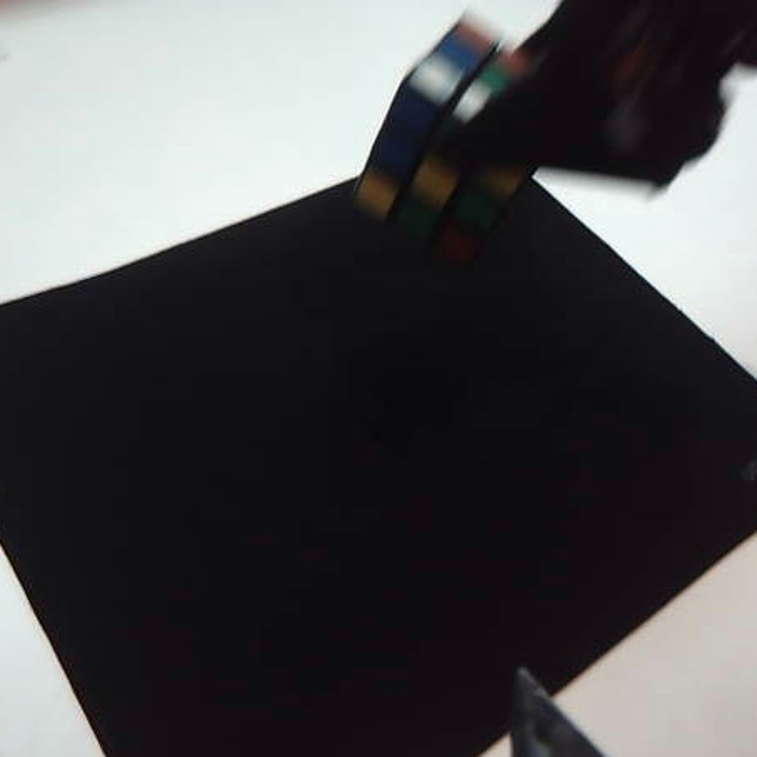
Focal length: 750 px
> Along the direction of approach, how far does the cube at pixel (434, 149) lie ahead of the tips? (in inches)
8.7in
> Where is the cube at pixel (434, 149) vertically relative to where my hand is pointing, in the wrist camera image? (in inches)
up: 1.0in
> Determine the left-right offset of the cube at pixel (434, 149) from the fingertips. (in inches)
right: 2.0in
